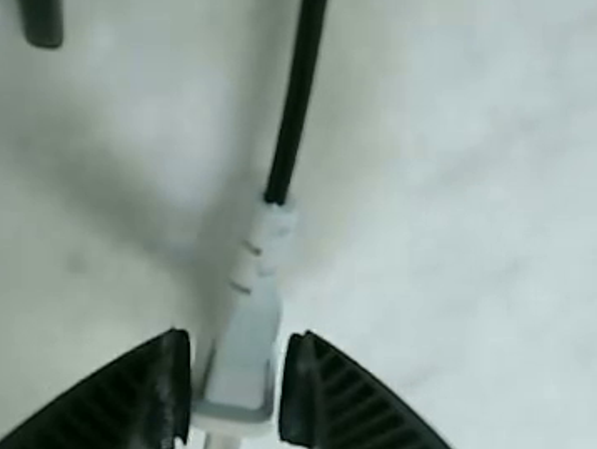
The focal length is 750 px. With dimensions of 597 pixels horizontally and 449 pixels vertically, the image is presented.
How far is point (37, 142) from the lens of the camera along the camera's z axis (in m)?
0.109

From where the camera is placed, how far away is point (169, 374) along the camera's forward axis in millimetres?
117

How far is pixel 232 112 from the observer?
0.347ft

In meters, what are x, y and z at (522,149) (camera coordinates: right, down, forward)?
(0.031, -0.010, 0.109)

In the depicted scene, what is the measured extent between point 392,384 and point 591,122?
0.060 m

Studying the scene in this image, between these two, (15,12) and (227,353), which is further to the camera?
(227,353)

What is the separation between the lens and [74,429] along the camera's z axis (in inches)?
3.99

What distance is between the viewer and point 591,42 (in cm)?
9.9

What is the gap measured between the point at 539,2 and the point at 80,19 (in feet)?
0.189

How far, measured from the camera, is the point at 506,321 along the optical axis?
0.130m

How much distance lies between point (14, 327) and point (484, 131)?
88 millimetres

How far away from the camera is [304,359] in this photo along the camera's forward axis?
12.0cm

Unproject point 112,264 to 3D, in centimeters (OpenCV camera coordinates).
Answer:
(-3.1, 0.7, 12.4)

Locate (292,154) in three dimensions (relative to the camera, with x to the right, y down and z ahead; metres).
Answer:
(-0.001, -0.010, 0.106)

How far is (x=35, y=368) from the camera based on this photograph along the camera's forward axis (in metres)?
0.141

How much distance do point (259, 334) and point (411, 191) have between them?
0.110ft

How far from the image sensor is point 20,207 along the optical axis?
0.117 meters

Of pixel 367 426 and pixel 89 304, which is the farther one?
pixel 89 304
